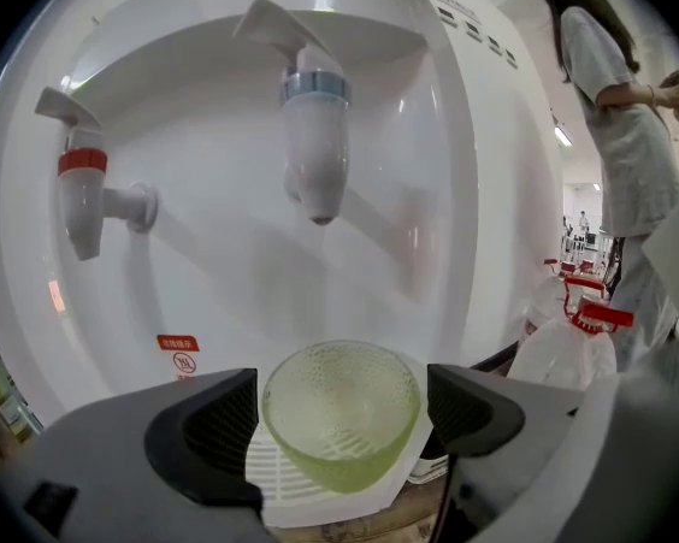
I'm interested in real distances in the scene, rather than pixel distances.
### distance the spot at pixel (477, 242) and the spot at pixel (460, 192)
approx. 6.4 inches

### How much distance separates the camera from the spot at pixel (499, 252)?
approx. 18.7 inches

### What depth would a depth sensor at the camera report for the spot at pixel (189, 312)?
approx. 3.7 inches

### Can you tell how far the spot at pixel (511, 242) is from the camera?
approx. 19.0 inches

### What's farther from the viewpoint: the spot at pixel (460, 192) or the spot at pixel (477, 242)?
the spot at pixel (477, 242)

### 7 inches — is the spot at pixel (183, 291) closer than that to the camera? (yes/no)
yes

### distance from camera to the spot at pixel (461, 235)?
approx. 16.4 inches

